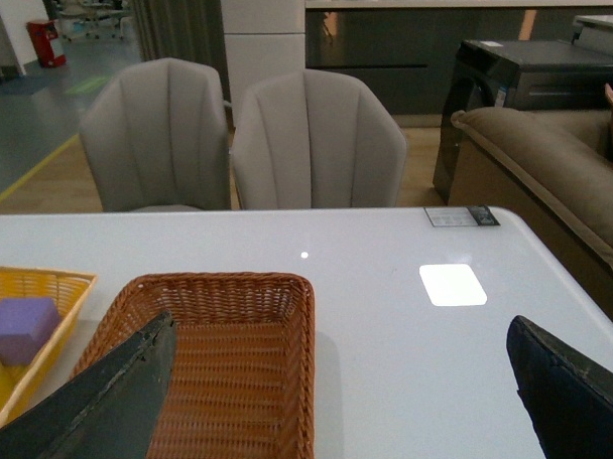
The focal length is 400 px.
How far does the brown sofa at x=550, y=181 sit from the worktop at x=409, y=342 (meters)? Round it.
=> roughly 0.88 m
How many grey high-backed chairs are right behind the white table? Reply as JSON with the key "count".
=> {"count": 2}
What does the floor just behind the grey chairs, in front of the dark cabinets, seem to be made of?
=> Wood or wood-look flooring
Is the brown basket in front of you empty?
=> Yes, it's empty.
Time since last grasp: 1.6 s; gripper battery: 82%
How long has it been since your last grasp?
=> It has been 1.6 seconds since my last grasp.
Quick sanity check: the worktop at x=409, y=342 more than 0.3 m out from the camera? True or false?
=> true
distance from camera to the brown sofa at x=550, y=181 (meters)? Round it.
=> roughly 1.15 m
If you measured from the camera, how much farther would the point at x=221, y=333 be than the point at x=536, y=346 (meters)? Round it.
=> roughly 0.44 m
